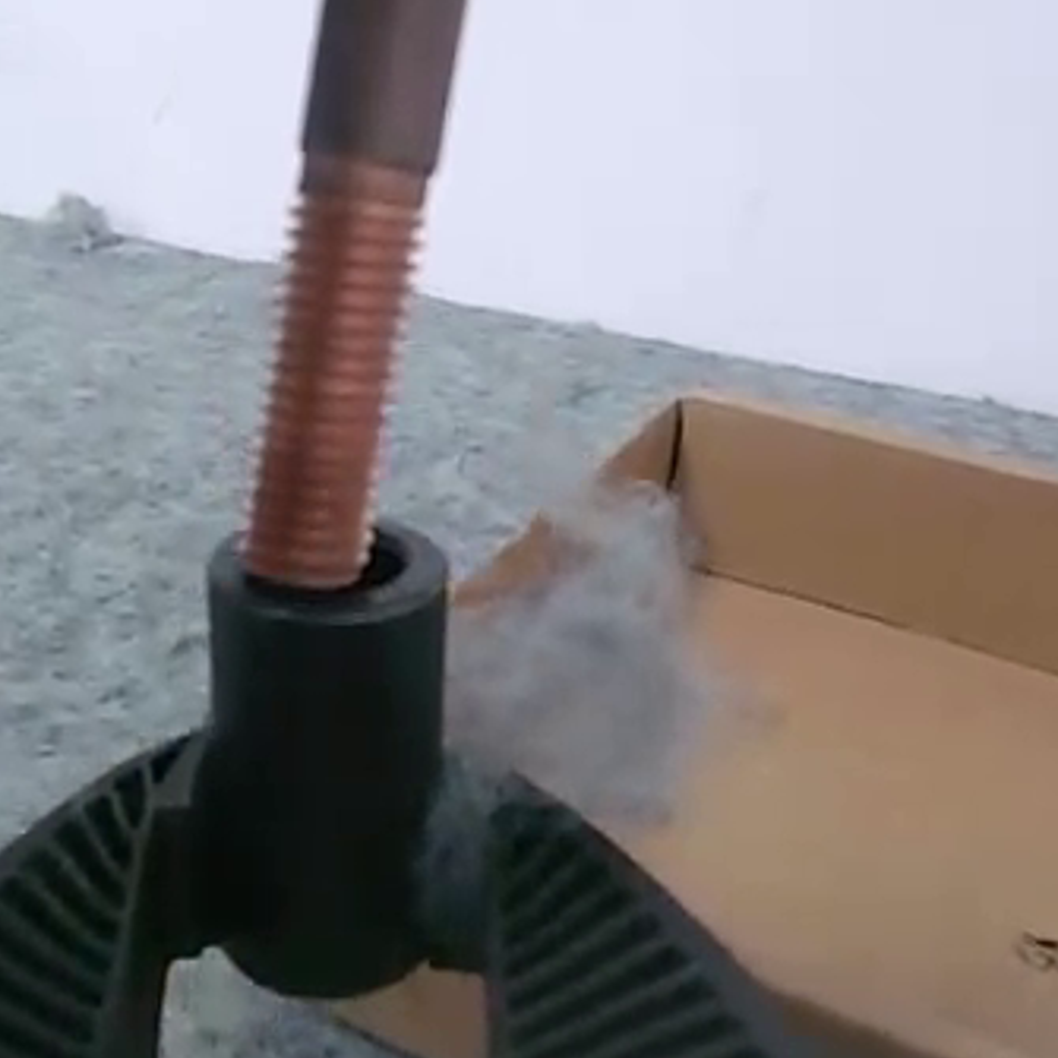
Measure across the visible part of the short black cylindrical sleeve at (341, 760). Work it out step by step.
Actual span ≈ 1.9 cm
Endpoints: (203, 749), (439, 769)
Span in the image = √((439 − 203)² + (769 − 749)²) = 237 px
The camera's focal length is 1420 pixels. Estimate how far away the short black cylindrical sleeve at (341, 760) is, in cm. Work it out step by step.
Distance from the camera = focal length × actual span ÷ span in the image = 1420 × 1.9 ÷ 237 = 11.4 cm
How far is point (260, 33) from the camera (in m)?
0.558
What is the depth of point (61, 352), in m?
0.469
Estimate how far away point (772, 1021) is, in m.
0.091
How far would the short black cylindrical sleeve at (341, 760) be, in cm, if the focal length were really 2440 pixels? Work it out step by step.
Distance from the camera = focal length × actual span ÷ span in the image = 2440 × 1.9 ÷ 237 = 19.6 cm
